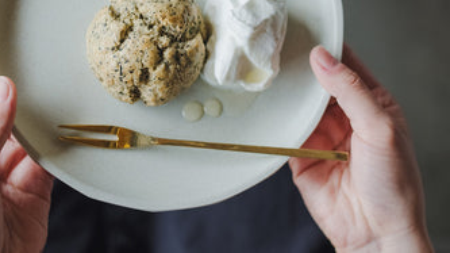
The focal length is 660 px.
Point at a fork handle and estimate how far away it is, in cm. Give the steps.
Pixel: (257, 149)
Edges: (153, 141), (347, 156)
Size in the image = √((347 − 153)² + (156 − 141)²) = 195 px
Real size ≈ 10.5 cm
Depth = focal length × real size / size in the image = 660 × 10.5 / 195 = 35.5 cm
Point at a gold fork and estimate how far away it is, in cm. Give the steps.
Pixel: (150, 141)
Edges: (61, 138), (347, 157)
Size in the image = √((347 − 61)² + (157 − 138)²) = 287 px
Real size ≈ 15.5 cm
Depth = focal length × real size / size in the image = 660 × 15.5 / 287 = 35.6 cm
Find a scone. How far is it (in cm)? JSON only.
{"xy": [147, 42], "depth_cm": 34.0}
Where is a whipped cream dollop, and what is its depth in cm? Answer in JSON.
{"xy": [243, 35], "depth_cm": 34.0}
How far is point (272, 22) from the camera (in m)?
0.346
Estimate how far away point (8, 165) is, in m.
0.371
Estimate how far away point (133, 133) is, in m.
0.357
